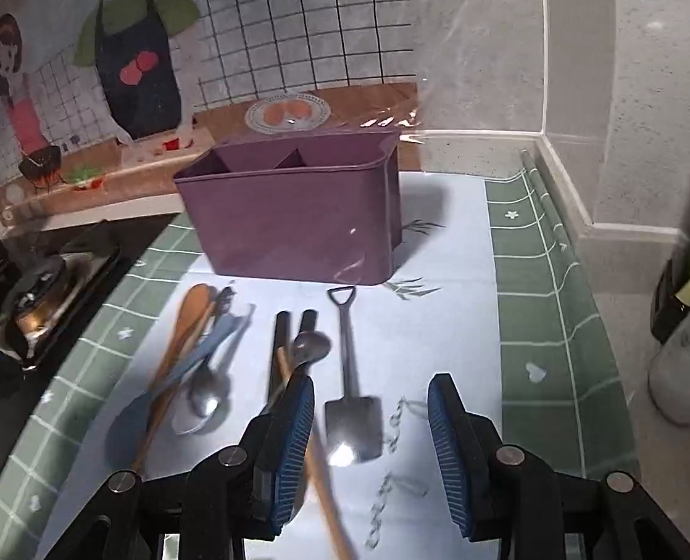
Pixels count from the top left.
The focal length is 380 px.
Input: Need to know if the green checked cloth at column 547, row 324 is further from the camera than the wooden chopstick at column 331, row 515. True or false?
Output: true
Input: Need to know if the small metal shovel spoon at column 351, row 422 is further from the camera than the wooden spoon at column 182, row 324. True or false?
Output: false
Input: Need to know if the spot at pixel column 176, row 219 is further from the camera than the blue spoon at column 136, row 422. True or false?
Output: true
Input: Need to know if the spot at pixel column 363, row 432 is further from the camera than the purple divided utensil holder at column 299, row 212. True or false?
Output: false
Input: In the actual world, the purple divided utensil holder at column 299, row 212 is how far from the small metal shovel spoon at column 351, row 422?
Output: 15.6 centimetres
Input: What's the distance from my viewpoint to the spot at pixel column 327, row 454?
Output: 20.7 centimetres
